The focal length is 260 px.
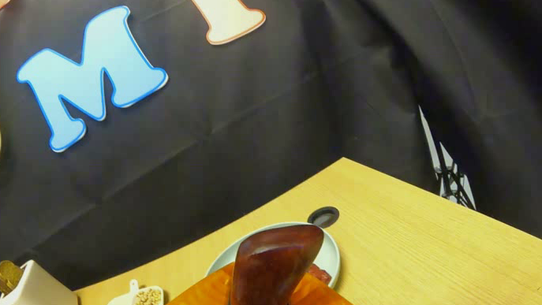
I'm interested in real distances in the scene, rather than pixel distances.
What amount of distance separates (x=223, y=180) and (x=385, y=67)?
0.521 meters

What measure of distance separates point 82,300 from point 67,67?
63.5 cm

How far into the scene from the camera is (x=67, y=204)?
1.480 feet

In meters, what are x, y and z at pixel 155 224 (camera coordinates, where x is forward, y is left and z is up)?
(0.535, 0.271, -0.193)

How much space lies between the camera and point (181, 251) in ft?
1.533

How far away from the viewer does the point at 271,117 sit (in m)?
0.581

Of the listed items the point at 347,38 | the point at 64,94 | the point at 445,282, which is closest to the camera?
the point at 445,282

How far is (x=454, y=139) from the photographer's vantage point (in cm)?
55.6

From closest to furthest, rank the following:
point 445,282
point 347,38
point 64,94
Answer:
point 445,282 → point 64,94 → point 347,38

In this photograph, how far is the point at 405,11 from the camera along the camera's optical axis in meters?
0.467

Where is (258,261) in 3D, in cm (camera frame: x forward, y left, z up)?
(7.2, 0.4, -3.8)

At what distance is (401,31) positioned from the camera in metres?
0.502

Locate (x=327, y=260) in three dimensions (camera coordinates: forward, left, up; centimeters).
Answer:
(28.3, -7.2, -15.1)

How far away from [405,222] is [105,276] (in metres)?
0.706

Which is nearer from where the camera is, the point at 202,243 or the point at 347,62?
the point at 202,243

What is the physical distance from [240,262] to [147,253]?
0.597 meters

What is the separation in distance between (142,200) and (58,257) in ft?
1.092

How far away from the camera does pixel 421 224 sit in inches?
11.26

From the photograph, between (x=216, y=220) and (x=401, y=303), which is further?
(x=216, y=220)

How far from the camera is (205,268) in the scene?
383mm

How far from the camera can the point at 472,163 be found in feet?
1.734

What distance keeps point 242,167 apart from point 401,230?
15.02 inches
